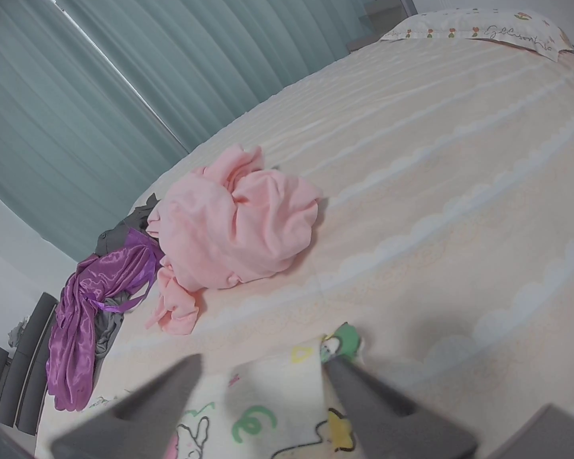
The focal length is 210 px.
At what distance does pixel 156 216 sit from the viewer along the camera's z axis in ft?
0.770

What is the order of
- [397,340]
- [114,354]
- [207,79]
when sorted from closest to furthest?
[397,340]
[114,354]
[207,79]

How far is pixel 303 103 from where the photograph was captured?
0.535 m

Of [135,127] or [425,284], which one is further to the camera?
[135,127]

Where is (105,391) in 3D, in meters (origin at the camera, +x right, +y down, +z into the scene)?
(-0.241, 0.216, 0.160)

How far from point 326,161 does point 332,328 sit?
0.670ft

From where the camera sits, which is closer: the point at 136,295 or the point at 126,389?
the point at 126,389

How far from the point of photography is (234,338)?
149 mm

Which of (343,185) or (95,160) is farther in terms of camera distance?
(95,160)

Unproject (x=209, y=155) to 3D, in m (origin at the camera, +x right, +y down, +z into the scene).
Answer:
(-0.267, -0.268, 0.681)

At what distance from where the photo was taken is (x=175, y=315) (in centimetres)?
18.3

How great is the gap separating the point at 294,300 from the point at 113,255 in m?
0.331

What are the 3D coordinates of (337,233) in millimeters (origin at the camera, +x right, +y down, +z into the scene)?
(43, 3, 176)

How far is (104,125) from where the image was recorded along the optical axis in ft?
3.194

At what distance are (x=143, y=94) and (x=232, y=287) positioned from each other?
146.0 cm

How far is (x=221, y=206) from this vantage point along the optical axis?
15.8 centimetres

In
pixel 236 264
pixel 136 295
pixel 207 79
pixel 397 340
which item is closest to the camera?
pixel 397 340

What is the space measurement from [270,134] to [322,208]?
33.8 centimetres

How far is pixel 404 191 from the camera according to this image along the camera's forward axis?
0.557 ft

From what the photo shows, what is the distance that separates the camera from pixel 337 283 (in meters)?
0.144

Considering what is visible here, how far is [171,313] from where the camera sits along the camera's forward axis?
7.76 inches

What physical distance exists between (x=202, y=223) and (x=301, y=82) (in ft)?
3.148

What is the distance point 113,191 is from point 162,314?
1.631 m
